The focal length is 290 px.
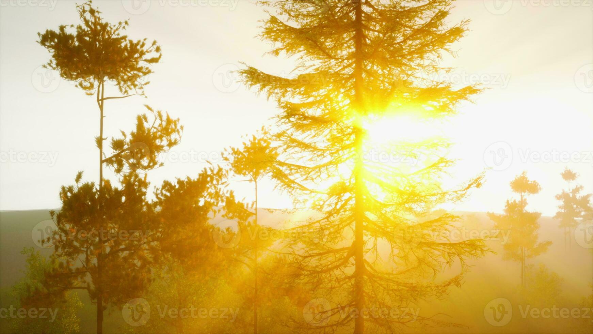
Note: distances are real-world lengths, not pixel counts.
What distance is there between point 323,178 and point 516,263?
65.5 metres

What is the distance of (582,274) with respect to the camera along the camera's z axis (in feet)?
178

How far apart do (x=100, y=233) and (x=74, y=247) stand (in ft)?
3.12

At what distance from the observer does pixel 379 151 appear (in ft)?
26.7

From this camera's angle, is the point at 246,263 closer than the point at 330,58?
No

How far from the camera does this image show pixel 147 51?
37.1 ft

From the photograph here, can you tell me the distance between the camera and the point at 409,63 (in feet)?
27.2

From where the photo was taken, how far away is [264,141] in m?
14.8

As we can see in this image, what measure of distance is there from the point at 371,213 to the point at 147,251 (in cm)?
822

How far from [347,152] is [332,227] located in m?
2.21

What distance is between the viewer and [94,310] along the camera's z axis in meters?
36.9

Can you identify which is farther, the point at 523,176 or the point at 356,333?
the point at 523,176

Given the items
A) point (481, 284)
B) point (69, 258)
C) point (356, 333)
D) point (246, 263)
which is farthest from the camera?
point (481, 284)

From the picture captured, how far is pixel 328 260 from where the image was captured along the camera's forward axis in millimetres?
8508

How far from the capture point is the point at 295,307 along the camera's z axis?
2669cm

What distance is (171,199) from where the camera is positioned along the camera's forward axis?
12.1m

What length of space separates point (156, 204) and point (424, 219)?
1385 inches

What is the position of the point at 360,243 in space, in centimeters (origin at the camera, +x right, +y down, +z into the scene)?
(182, 217, 817)

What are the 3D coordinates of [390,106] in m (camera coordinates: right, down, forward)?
(2.48, -1.59, 7.52)

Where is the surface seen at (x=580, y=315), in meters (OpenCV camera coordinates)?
(27.43, 14.30, 27.69)

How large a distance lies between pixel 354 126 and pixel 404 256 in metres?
3.71

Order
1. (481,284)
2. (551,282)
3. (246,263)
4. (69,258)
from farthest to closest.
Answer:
1. (481,284)
2. (551,282)
3. (246,263)
4. (69,258)

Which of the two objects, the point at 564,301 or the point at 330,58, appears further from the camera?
the point at 564,301
